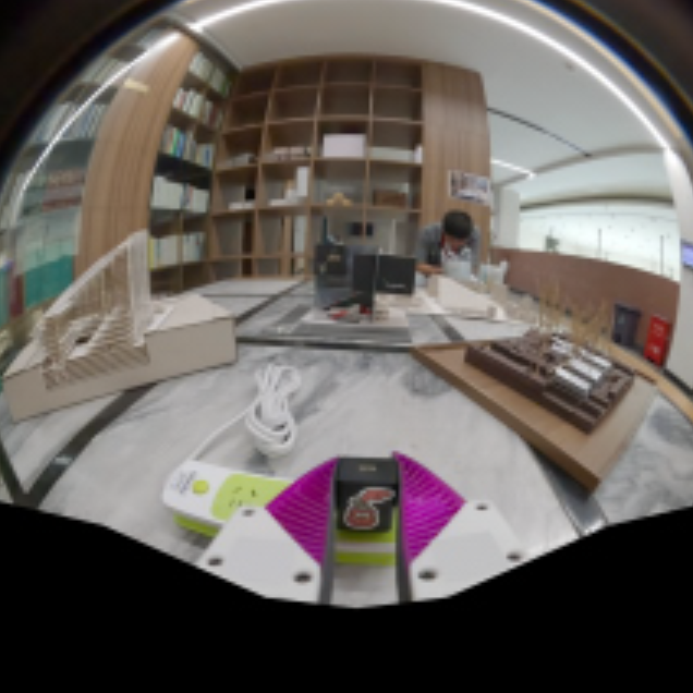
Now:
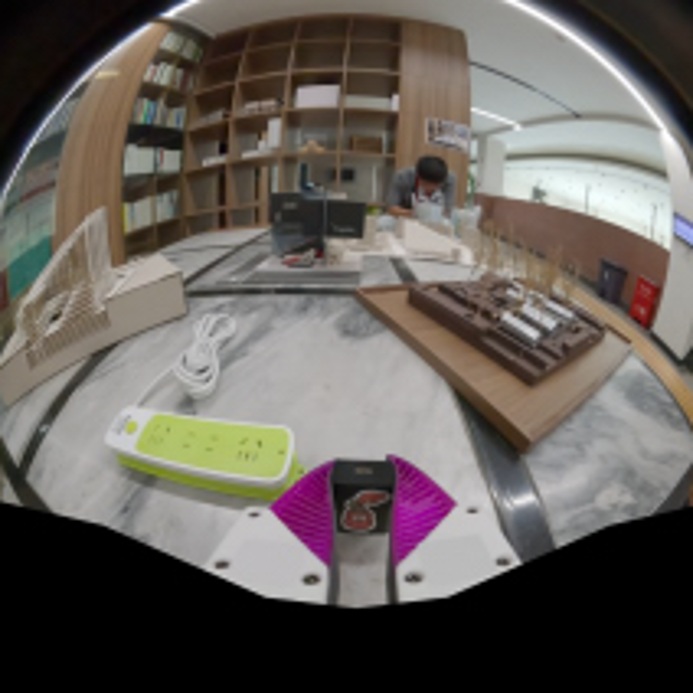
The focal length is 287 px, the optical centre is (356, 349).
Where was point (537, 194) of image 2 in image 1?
[550, 243]
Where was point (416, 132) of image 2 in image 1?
[440, 185]
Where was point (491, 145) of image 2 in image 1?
[507, 195]
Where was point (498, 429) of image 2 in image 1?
[571, 474]
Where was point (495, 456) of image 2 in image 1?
[571, 498]
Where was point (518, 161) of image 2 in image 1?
[531, 211]
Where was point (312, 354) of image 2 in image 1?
[388, 412]
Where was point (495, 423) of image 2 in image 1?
[568, 469]
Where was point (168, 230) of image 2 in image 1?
[192, 272]
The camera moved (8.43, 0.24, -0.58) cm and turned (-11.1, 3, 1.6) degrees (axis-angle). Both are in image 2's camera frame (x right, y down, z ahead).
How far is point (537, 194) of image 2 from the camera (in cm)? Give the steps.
In image 1: (550, 243)
Lens distortion: too large to triangulate
Estimated depth ≈ 508.6 cm
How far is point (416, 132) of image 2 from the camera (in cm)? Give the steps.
In image 1: (440, 185)
Lens distortion: too large to triangulate
Estimated depth ≈ 213.6 cm
